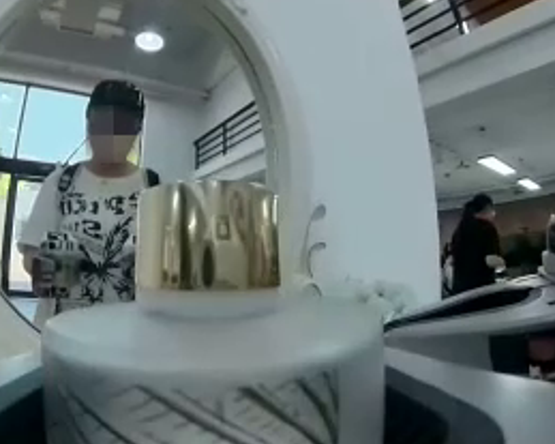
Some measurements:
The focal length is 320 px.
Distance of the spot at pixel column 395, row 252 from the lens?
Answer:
779 millimetres
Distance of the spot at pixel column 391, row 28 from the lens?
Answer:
980 millimetres
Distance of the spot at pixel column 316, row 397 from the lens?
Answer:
73 millimetres
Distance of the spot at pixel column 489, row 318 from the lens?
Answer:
144 millimetres
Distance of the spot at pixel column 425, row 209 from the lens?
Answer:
937 millimetres
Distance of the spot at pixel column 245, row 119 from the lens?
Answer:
536 millimetres
